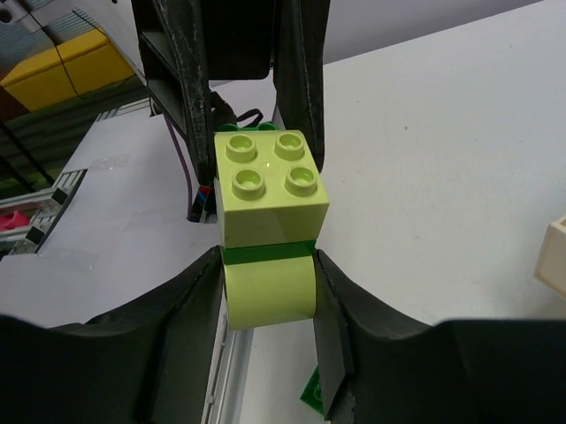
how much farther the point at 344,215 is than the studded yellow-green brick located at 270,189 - 38.1 centimetres.
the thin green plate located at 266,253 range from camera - 11.6 centimetres.
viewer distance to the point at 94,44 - 292.7 centimetres.
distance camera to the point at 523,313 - 33.4 centimetres.
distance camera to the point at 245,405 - 38.1 centimetres.
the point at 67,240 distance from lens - 70.5 centimetres.
